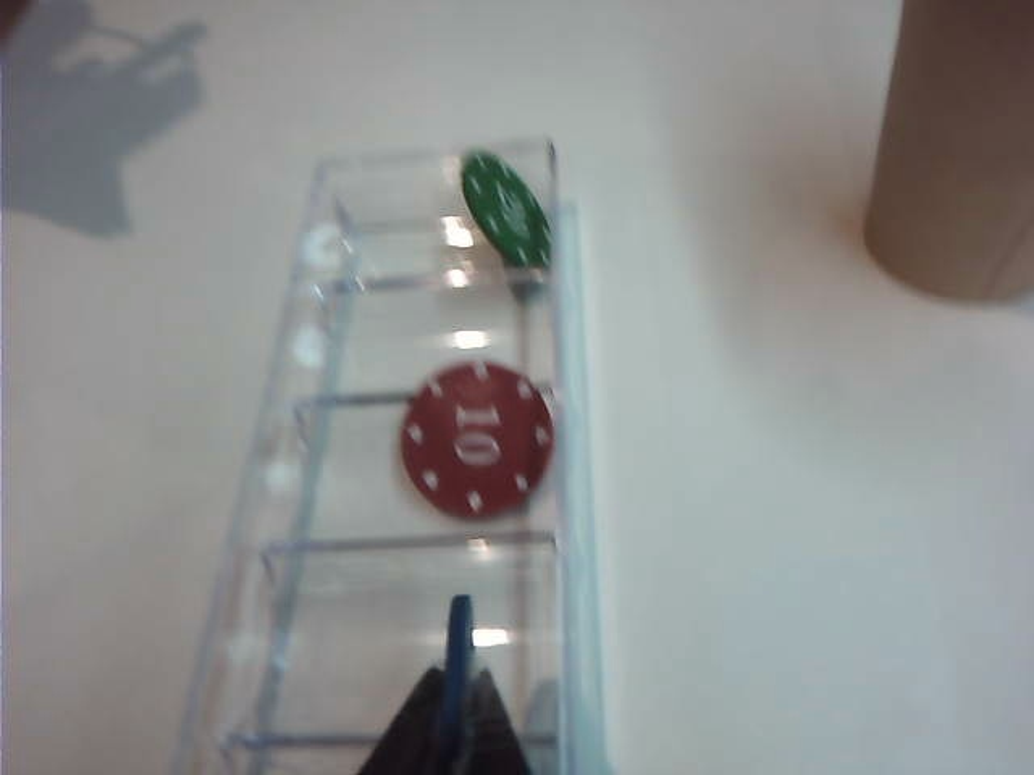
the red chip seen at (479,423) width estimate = 4 centimeters
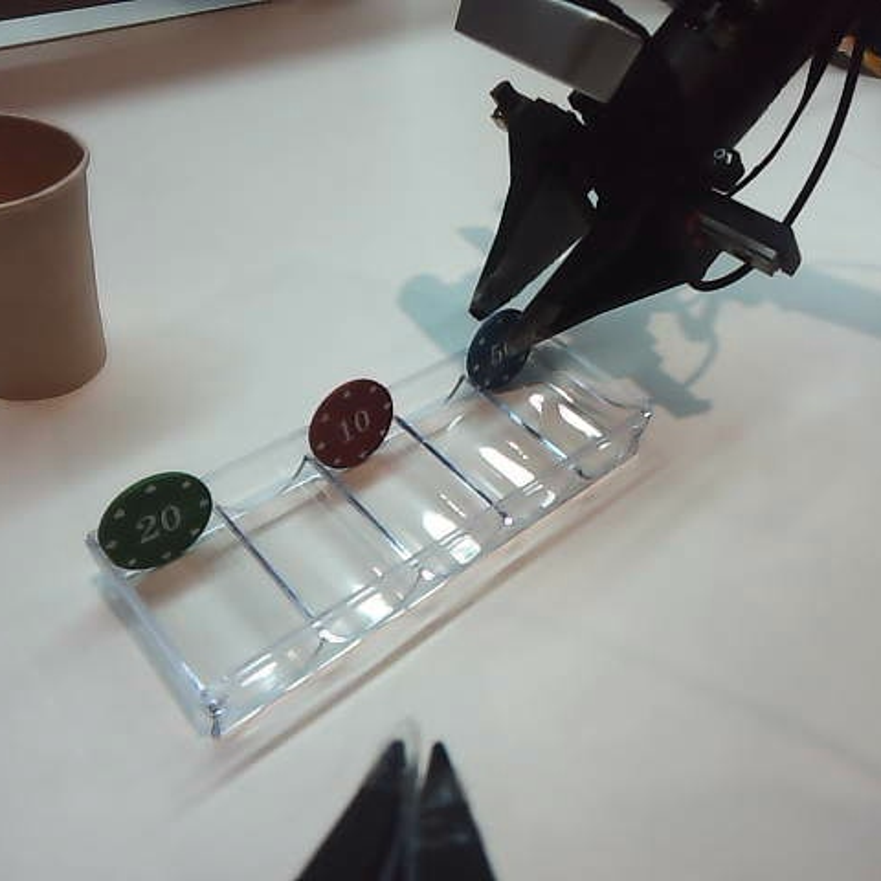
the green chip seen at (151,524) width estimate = 4 centimeters
